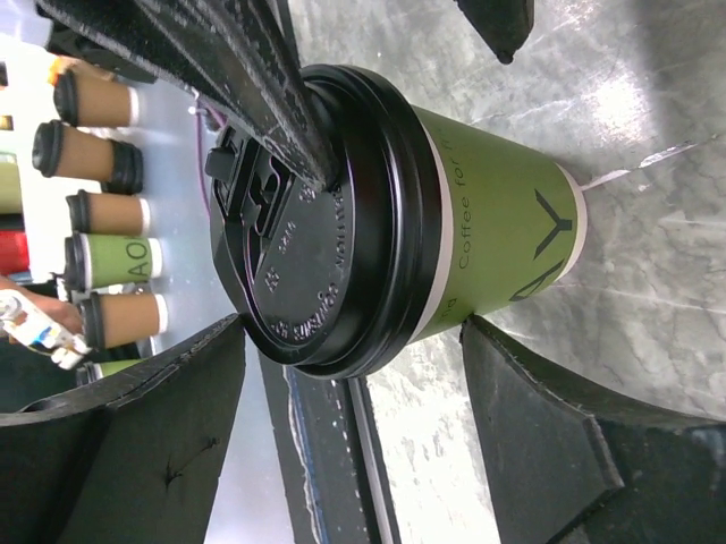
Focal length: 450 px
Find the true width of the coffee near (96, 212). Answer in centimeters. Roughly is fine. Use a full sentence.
The real-world width of the coffee near (96, 212) is close to 6 cm.
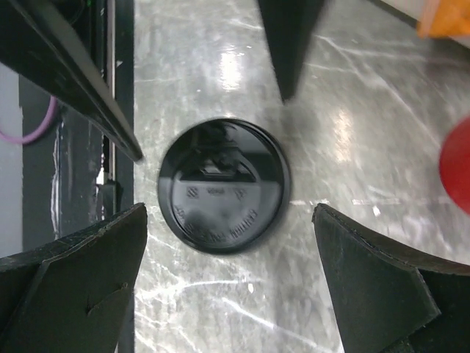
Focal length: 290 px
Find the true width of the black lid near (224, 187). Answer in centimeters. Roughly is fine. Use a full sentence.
The real-world width of the black lid near (224, 187) is close to 9 cm.
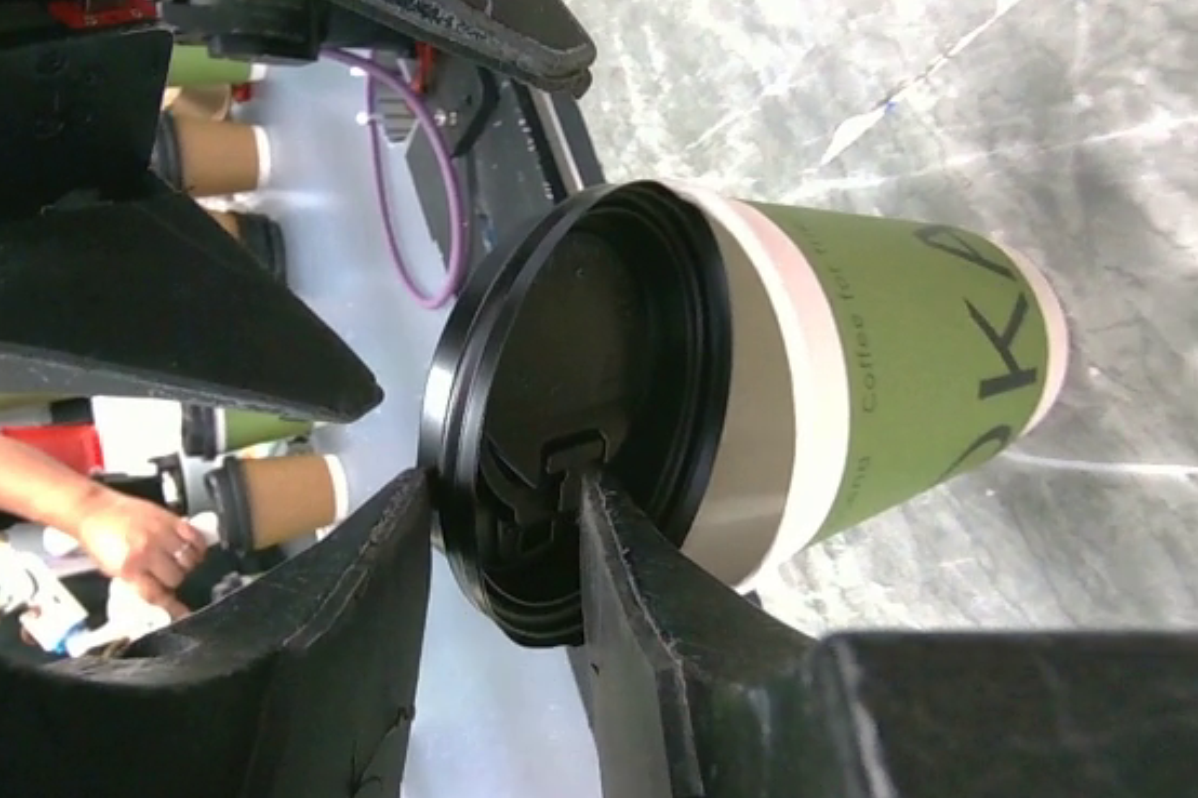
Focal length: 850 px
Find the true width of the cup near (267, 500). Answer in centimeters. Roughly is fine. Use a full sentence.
The real-world width of the cup near (267, 500) is close to 7 cm.
